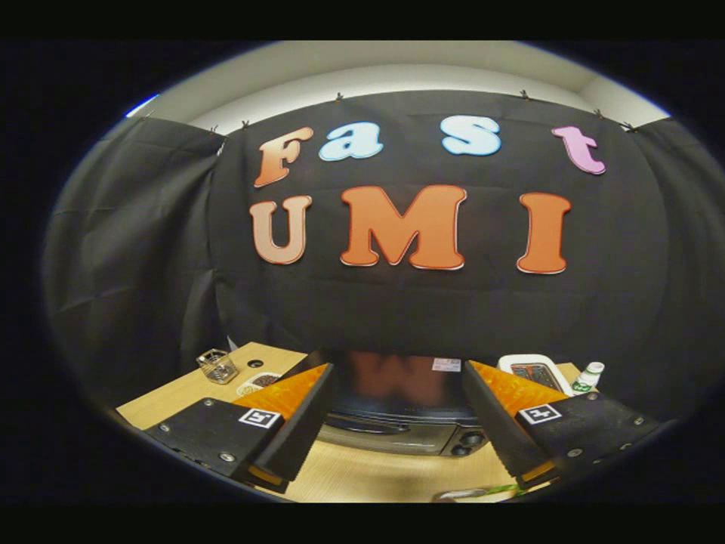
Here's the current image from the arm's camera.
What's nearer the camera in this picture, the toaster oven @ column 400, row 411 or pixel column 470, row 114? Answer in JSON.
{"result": "toaster oven @ column 400, row 411"}
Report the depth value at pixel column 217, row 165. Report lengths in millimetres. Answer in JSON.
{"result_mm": 964}
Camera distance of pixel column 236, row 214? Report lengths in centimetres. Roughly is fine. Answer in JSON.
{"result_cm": 94}
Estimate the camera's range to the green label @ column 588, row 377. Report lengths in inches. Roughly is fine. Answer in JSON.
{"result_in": 11}
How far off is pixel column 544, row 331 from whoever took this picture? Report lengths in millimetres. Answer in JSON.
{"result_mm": 585}
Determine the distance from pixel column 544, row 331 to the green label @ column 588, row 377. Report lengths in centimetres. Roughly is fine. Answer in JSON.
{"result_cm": 33}
